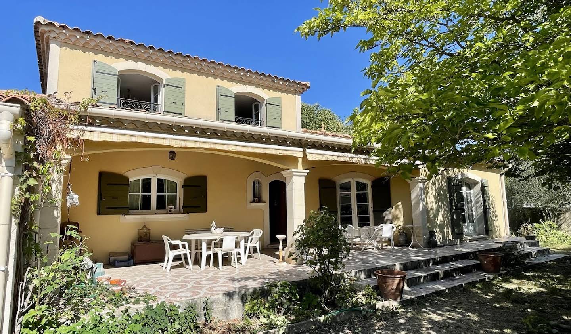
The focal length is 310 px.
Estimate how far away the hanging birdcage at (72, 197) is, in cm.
541.4
